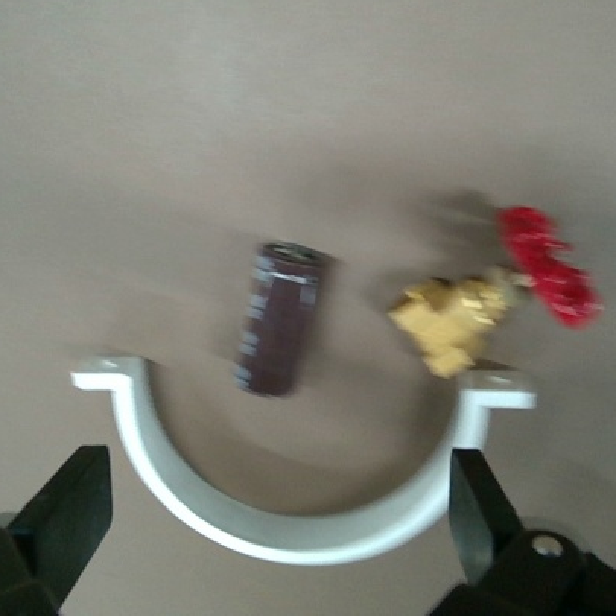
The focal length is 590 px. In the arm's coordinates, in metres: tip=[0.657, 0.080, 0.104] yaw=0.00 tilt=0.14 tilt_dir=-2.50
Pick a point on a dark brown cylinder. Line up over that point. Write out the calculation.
Dark brown cylinder: pixel (282, 317)
Going straight down, the gripper lands at: (320, 351)
Gap right in the picture: about -0.013 m
Gap up in the picture: about 0.023 m
Picture right, in the arm's axes = (cos(yaw), sin(yaw)) = (cos(0.00), sin(0.00)) = (1.000, 0.000)
Picture up, in the arm's axes = (-sin(yaw), cos(yaw)) = (0.000, 1.000)
Move = gap right * picture right + gap up * picture up = -0.013 * (1.000, 0.000) + 0.023 * (0.000, 1.000) = (-0.013, 0.023) m
Target = tip + move = (0.657, 0.080) + (-0.013, 0.023) = (0.644, 0.103) m
Length of the move = sqrt((-0.013)^2 + 0.023^2) = 0.026 m
Lined up already (within 0.02 m)? 0.026 >= 0.02, so no
